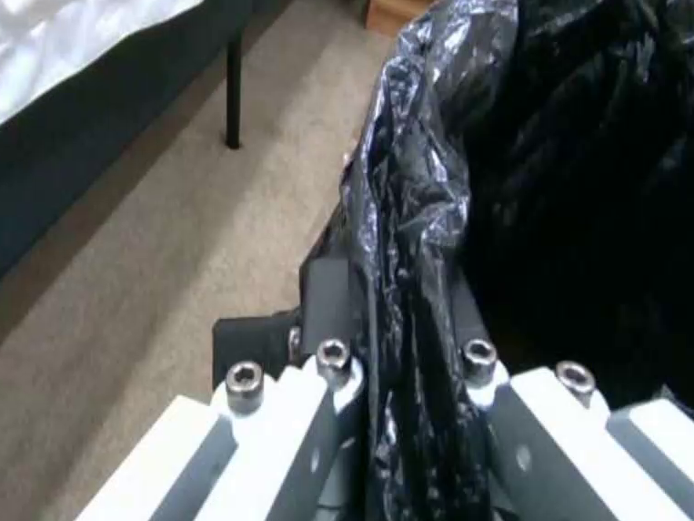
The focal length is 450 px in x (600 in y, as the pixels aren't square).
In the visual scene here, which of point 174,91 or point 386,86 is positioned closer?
point 386,86

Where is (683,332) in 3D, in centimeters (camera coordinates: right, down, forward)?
(16.2, 2.6, 21.6)

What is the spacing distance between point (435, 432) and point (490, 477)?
0.013m

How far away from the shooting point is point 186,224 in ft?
2.230

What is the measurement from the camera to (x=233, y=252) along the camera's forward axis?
2.194ft

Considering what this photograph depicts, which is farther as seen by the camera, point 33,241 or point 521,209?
point 33,241

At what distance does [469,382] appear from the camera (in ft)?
0.302

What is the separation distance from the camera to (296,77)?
1.017 meters

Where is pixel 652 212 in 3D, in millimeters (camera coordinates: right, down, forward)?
(140, -17, 206)

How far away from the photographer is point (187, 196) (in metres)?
0.714

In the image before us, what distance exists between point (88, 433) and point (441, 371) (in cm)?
49.9

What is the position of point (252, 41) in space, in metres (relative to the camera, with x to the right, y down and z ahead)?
(-0.232, -0.400, 1.071)

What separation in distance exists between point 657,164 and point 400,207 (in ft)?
0.496

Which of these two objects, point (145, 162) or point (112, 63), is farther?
point (145, 162)

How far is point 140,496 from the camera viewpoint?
66 millimetres

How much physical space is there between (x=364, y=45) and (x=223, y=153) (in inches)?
21.87

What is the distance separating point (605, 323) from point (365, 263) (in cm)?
17.9

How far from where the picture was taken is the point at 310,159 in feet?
2.777

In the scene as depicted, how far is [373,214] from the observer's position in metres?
0.111

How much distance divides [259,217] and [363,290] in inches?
25.17

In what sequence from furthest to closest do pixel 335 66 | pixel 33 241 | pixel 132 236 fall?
1. pixel 335 66
2. pixel 132 236
3. pixel 33 241

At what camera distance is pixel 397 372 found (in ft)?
0.324

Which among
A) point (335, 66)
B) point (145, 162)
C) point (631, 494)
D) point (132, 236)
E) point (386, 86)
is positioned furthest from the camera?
point (335, 66)
